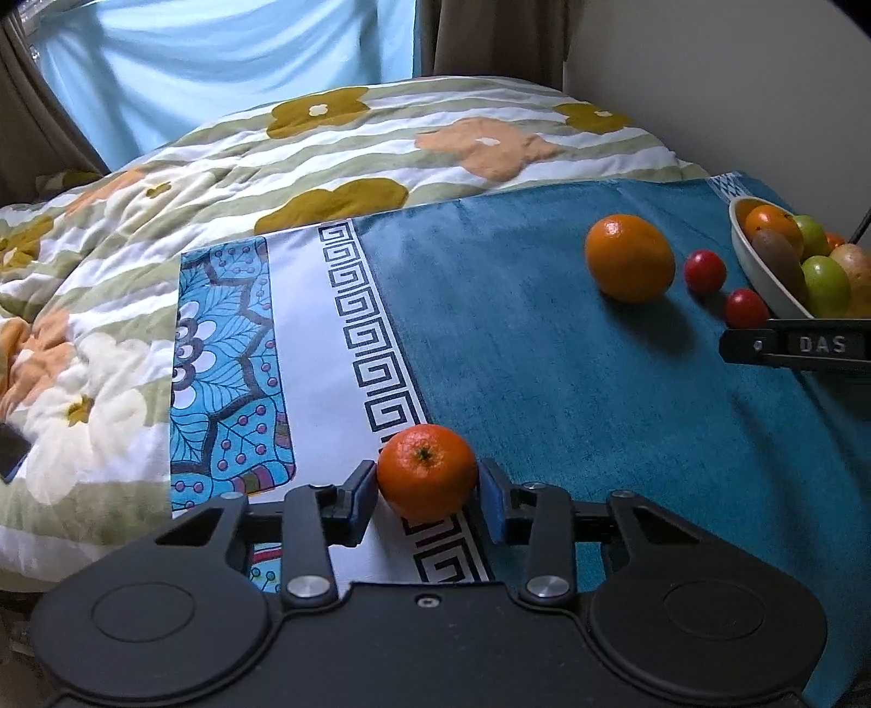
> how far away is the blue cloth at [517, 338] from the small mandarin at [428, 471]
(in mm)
about 106 millimeters
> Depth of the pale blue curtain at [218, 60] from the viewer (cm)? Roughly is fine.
about 89 centimeters
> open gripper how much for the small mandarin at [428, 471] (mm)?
about 35 millimeters
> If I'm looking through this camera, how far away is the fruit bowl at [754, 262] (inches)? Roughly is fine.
about 9 inches
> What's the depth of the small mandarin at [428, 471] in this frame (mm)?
about 134 millimeters
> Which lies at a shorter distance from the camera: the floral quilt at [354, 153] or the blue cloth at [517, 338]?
the blue cloth
